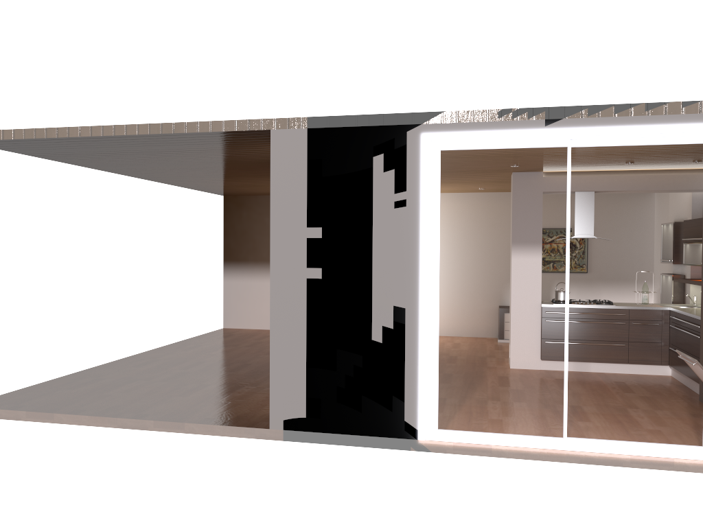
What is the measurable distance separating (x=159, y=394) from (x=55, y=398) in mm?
1080

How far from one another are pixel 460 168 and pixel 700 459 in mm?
4443

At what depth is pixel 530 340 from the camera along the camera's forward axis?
8341 millimetres

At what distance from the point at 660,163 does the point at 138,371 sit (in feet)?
23.4

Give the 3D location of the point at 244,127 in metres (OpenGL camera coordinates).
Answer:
(-0.97, 1.23, -5.50)

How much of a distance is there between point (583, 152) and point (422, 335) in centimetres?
300

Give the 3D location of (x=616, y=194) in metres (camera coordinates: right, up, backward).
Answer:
(4.70, 1.23, -10.81)

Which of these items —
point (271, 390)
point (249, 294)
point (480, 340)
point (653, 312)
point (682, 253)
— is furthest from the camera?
point (249, 294)

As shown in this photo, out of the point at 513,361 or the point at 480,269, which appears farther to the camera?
the point at 480,269

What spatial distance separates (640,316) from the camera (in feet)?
26.1

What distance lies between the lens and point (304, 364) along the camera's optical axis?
543 centimetres

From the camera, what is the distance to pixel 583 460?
495cm

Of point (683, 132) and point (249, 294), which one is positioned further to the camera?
point (249, 294)

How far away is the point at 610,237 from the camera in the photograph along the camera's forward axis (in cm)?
1085

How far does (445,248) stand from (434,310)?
6393mm

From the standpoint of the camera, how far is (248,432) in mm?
5561

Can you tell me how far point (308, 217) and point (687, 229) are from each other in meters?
5.45

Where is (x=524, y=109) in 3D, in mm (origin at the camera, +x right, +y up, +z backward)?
(1412, 1261, -4980)

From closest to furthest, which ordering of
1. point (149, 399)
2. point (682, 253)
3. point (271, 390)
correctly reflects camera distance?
1. point (271, 390)
2. point (149, 399)
3. point (682, 253)

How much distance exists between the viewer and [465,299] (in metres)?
11.4

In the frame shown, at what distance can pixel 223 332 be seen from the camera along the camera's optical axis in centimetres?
1182

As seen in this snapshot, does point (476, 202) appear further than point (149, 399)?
Yes

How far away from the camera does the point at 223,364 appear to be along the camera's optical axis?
28.1 ft
